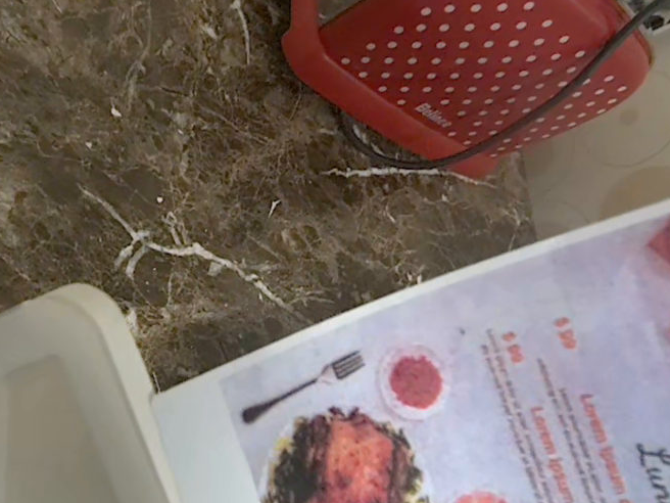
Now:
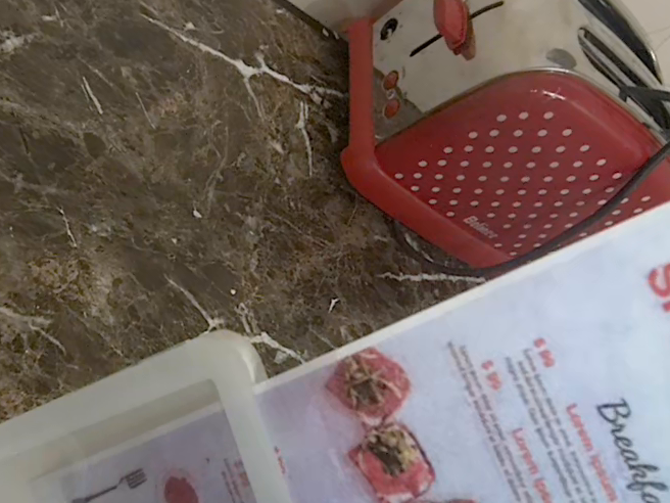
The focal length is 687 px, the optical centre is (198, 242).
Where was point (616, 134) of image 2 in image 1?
[581, 6]
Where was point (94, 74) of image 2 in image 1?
out of view
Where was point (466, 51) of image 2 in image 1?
out of view
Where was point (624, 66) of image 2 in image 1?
out of view
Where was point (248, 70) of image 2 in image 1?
out of view
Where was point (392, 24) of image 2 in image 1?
out of view
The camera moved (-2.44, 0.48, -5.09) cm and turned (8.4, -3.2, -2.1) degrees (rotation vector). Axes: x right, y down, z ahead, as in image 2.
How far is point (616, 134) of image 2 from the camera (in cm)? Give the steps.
Match in image 1: (581, 6)
Lens distortion: small, but non-square pixels can throw off triangulation
Estimated depth ≈ 51.1 cm
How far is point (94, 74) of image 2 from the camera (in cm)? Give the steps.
Match in image 1: out of view, so can't triangulate
Estimated depth ≈ 46.7 cm
